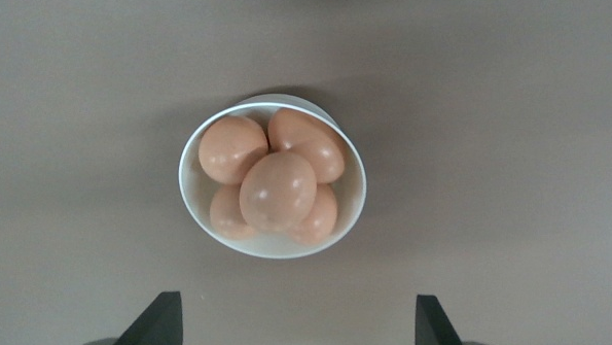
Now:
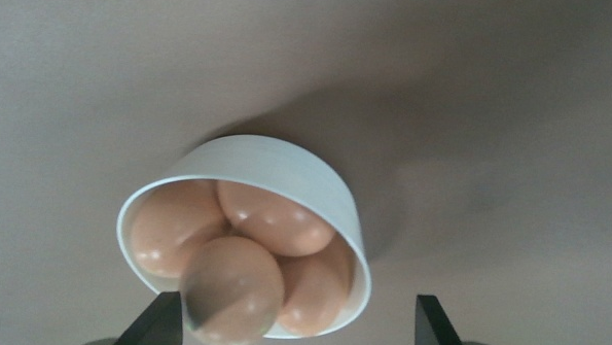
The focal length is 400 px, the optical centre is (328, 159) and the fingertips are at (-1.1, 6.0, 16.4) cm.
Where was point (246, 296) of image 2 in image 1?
[298, 192]
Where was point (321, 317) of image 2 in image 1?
[317, 235]
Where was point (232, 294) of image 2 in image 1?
[289, 187]
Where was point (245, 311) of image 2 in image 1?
[293, 203]
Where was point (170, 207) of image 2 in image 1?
[233, 130]
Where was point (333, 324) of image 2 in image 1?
[321, 244]
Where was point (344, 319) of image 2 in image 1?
[327, 241]
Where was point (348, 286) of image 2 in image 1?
[338, 215]
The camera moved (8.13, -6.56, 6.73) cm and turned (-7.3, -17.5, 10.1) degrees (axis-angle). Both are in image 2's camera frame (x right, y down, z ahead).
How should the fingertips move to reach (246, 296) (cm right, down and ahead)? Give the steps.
Match in image 1: (298, 192)
Lens distortion: small
With the camera's turn undone = (298, 192) rotated by (7.3, 17.5, -10.1) degrees = (423, 135)
Shift in x = 423 − 246 = 177 px
Pixels from centre = 423 − 328 = 95 px
Depth = (focal length × move right − pixels from centre × move ahead) / shift = (400 × 8.13 − 95 × 6.73) / 177 = (3252 − 639.35) / 177 = 2612.65 / 177 = 14.8 cm
Right of the camera = (x − centre x) × depth / focal length = (246 − 328) × 14.8 / 400 = -3.0 cm
Down from the camera = (y − centre y) × depth / focal length = (296 − 159) × 14.8 / 400 = 5.1 cm
From the fingertips = (right, down, depth) − fingertips = (-3.0, 5.1, 14.8) − (-1.1, 6.0, 16.4) = (-1.9, -0.9, -1.6) cm
Between the fingers? maybe
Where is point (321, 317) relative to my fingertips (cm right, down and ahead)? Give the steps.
Match in image 1: (317, 235)
Lens distortion: small
With the camera's turn undone = (317, 235) rotated by (7.3, 17.5, -10.1) degrees = (450, 175)
Shift in y = 175 − 317 = -142 px
Pixels from centre = 175 − 159 = 16 px
Depth = (focal length × move down − pixels from centre × move ahead) / shift = (400 × (-6.56) − 16 × 6.73) / (-142) = (-2624 − 107.68) / (-142) = -2731.68 / (-142) = 19.2 cm
Right of the camera = (x − centre x) × depth / focal length = (321 − 328) × 19.2 / 400 = -0.3 cm
Down from the camera = (y − centre y) × depth / focal length = (317 − 159) × 19.2 / 400 = 7.6 cm
From the fingertips = (right, down, depth) − fingertips = (-0.3, 7.6, 19.2) − (-1.1, 6.0, 16.4) = (0.8, 1.6, 2.8) cm
Between the fingers? no
